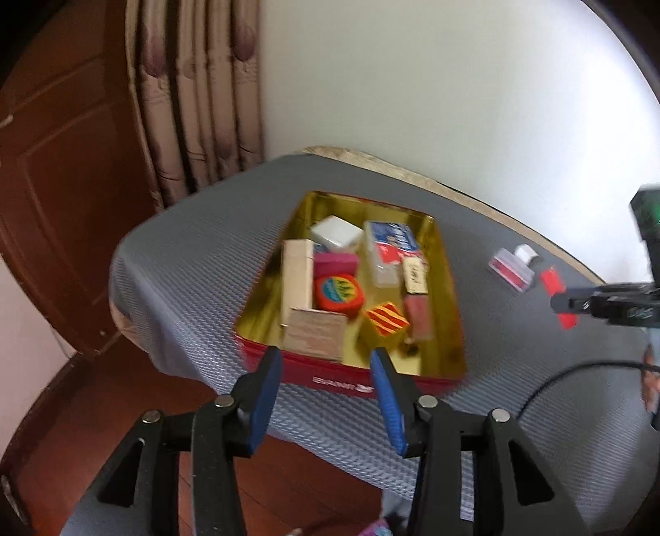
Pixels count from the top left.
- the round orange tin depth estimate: 0.239 m
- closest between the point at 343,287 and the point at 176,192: the point at 343,287
